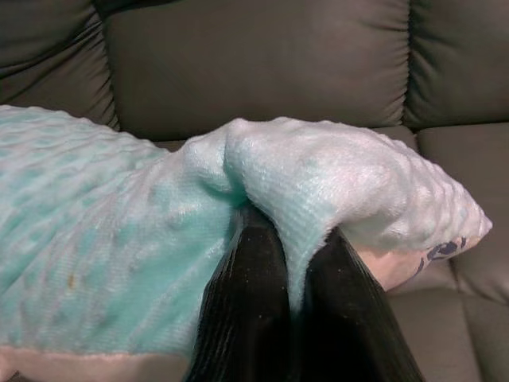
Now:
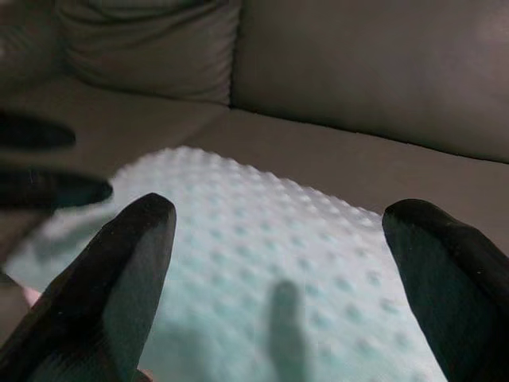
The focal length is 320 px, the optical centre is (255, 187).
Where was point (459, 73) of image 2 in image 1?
[303, 67]
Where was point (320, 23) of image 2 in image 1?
[180, 47]
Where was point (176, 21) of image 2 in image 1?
[43, 70]
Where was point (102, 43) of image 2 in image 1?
out of view
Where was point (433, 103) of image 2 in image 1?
[291, 95]
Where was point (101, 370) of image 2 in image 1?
on the gripper
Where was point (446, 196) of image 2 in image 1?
hidden
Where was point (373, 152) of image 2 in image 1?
hidden
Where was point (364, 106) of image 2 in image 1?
[239, 111]
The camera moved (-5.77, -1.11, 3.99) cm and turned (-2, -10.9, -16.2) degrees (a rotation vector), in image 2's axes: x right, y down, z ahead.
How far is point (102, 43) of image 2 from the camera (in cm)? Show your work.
Same point in image 1: out of view, so can't triangulate
Depth by eye ≈ 77.7 cm
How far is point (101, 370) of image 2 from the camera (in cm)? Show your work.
Same point in image 1: it moves with the camera, so can't triangulate
Depth by eye ≈ 5.8 cm
